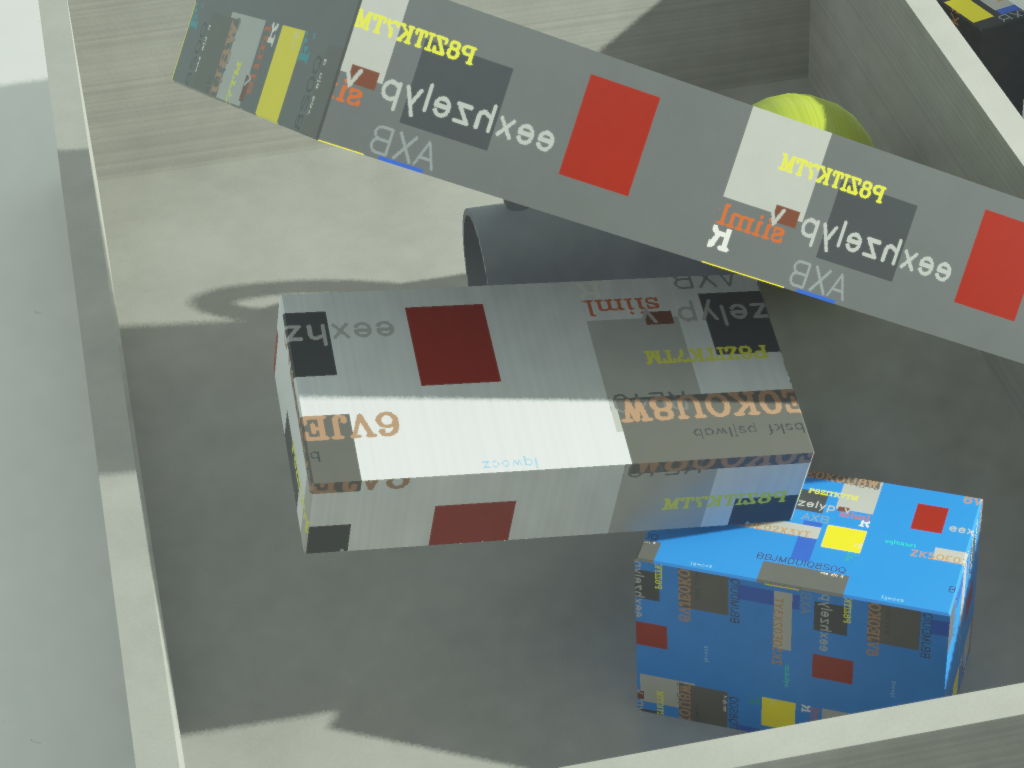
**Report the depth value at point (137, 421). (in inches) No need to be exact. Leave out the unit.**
44

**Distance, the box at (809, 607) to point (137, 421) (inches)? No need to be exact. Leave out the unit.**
14

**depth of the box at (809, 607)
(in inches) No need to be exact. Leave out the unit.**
36

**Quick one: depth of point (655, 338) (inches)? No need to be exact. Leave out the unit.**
37

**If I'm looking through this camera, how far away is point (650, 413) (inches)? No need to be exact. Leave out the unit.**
36

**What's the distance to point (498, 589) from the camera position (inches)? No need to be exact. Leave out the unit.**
40

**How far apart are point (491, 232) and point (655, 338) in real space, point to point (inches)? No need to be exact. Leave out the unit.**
8

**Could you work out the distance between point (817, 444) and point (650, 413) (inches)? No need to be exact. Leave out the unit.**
8

